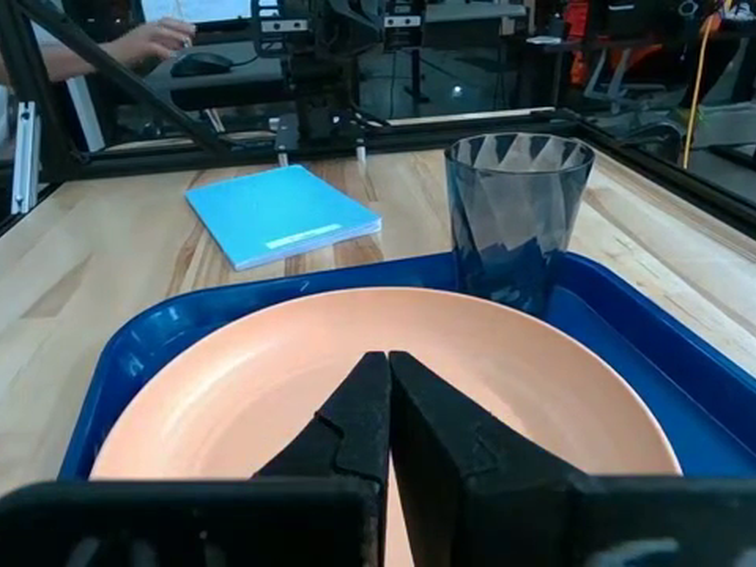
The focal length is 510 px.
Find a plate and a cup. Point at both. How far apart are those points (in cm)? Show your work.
Plate: pixel (227, 403), depth ≈ 30.0 cm
Cup: pixel (517, 174), depth ≈ 29.2 cm
Gap across the image ≈ 21.4 cm
Depth gap = 30.0 - 29.2 = 0.8 cm
Total distance = sqrt(gap across the image^2 + depth gap^2) = sqrt(21.4^2 + 0.8^2) = 21.4 cm
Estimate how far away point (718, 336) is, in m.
0.34
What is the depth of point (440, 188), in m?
0.59
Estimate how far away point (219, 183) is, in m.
0.64
